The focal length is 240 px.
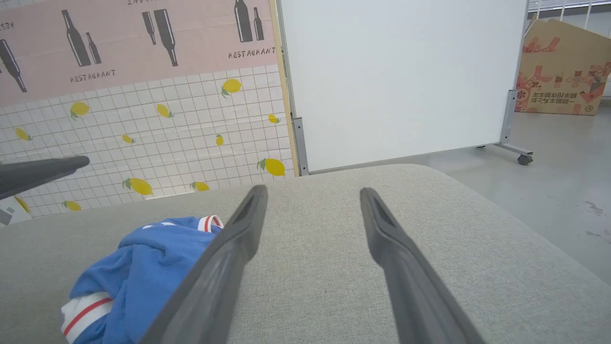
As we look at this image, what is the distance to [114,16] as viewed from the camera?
756 millimetres

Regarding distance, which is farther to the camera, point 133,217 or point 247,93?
point 247,93

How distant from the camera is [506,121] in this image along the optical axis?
121.6cm

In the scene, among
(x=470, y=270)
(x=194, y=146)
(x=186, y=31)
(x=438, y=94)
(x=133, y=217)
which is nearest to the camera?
(x=470, y=270)

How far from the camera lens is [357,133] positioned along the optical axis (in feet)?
3.896

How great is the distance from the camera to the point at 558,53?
172.4cm

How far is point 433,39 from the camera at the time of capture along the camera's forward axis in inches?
41.35

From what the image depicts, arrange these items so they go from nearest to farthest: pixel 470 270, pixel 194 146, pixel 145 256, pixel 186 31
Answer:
1. pixel 145 256
2. pixel 470 270
3. pixel 186 31
4. pixel 194 146

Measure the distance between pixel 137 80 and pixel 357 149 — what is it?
990 mm

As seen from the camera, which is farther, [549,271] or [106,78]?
[106,78]

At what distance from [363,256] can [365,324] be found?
8.3cm

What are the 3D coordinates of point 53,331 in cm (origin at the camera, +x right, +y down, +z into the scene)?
(-27.0, 17.3, 23.3)

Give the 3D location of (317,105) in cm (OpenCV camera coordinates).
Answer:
(6.0, -31.1, 111.3)

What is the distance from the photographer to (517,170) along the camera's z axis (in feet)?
3.831

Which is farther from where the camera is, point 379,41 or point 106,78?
point 379,41

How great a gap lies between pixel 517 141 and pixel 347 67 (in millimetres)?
1306

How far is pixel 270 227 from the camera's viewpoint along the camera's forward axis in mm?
355

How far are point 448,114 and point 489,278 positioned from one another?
1173mm

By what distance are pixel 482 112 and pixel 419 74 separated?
0.427 m

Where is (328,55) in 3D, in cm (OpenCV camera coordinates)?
(10.5, -51.1, 103.2)

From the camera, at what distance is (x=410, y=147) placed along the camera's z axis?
124.8 cm

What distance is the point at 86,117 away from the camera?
2.874ft

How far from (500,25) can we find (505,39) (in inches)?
2.95
